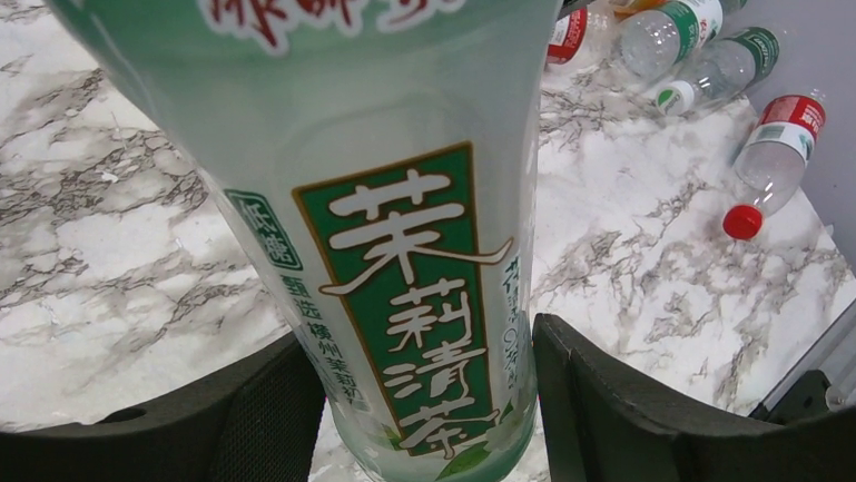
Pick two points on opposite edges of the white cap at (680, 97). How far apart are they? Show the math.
Physical size: about 3.5 cm
Edge pixels: (656, 97), (694, 97)
Apparent size = 694 - 656 = 38 px
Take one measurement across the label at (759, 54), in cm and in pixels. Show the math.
Physical size: about 5.4 cm
Edge pixels: (748, 29), (768, 75)
Apparent size = sqrt((768 - 748)^2 + (75 - 29)^2) = 50 px
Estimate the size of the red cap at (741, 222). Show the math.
Physical size: about 3.3 cm
Edge pixels: (734, 238), (750, 206)
Apparent size = sqrt((750 - 734)^2 + (238 - 206)^2) = 36 px
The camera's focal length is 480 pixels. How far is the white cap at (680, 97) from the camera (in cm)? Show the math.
Distance from the camera = focal length * physical size / apparent size = 480 * 3.5 / 38 = 44.2 cm
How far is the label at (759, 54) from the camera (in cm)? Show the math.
Distance from the camera = focal length * physical size / apparent size = 480 * 5.4 / 50 = 51.8 cm
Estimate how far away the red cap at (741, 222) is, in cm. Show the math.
Distance from the camera = focal length * physical size / apparent size = 480 * 3.3 / 36 = 44.0 cm
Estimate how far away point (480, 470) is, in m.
0.126
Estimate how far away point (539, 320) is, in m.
0.144
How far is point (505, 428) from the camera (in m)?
0.119
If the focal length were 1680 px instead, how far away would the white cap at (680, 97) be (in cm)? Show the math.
Distance from the camera = focal length * physical size / apparent size = 1680 * 3.5 / 38 = 154.7 cm
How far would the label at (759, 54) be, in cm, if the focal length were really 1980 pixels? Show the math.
Distance from the camera = focal length * physical size / apparent size = 1980 * 5.4 / 50 = 213.8 cm
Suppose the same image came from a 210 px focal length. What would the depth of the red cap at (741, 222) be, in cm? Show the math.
Distance from the camera = focal length * physical size / apparent size = 210 * 3.3 / 36 = 19.2 cm
